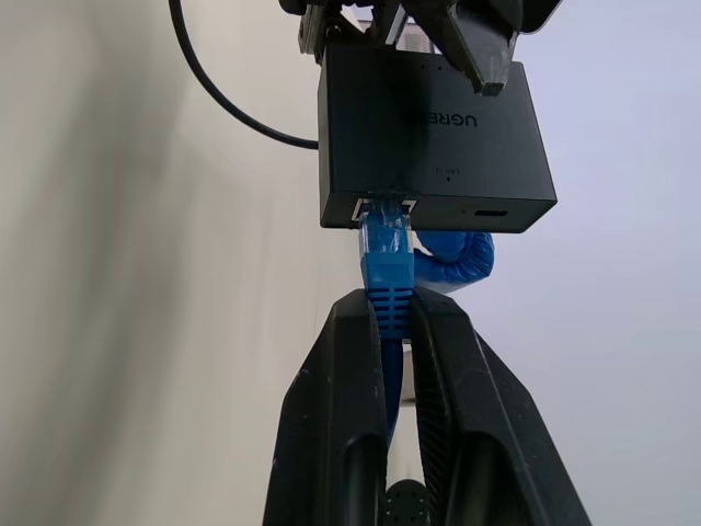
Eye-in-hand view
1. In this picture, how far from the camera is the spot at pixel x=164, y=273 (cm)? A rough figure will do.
~23 centimeters.
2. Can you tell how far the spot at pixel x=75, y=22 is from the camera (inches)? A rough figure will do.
~9 inches.
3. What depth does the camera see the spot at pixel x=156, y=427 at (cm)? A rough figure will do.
~20 centimeters.
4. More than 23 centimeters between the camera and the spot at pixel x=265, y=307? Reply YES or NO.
YES.
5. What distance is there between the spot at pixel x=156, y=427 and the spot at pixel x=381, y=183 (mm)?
~172 millimeters.
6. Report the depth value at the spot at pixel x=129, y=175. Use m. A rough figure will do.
~0.23 meters.
